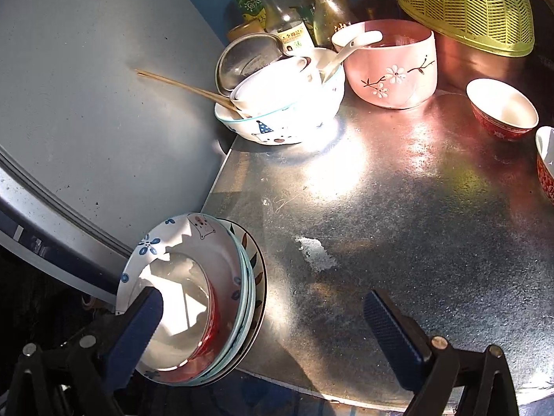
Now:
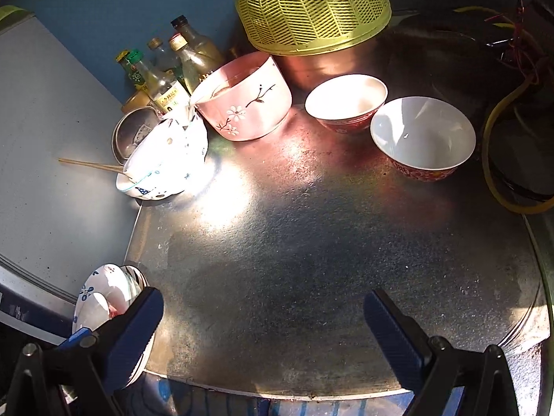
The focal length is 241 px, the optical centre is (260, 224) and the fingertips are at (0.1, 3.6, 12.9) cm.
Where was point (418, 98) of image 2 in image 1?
out of view
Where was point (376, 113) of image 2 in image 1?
[536, 132]
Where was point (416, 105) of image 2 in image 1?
out of view
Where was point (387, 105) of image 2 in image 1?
[542, 128]
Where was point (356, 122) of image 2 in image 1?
[515, 132]
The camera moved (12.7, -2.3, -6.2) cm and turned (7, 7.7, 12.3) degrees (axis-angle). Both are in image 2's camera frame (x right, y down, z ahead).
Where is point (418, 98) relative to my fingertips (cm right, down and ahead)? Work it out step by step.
In image 1: out of view, so can't triangulate
Depth: about 19.6 cm
Right of the camera: about 17.5 cm
Down from the camera: about -13.9 cm
From the fingertips = (right, down, depth) - fingertips = (17.5, -13.9, 19.6) - (0.1, 3.6, 12.9) = (17.4, -17.5, 6.7) cm
If I closed now, would that point be between the fingertips? no
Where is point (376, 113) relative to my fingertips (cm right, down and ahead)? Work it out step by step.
In image 1: (536, 132)
Lens distortion: too large to triangulate
Depth: about 21.3 cm
Right of the camera: about 12.3 cm
Down from the camera: about -11.7 cm
From the fingertips = (right, down, depth) - fingertips = (12.3, -11.7, 21.3) - (0.1, 3.6, 12.9) = (12.2, -15.3, 8.4) cm
If I closed now, would that point be between the fingertips? no
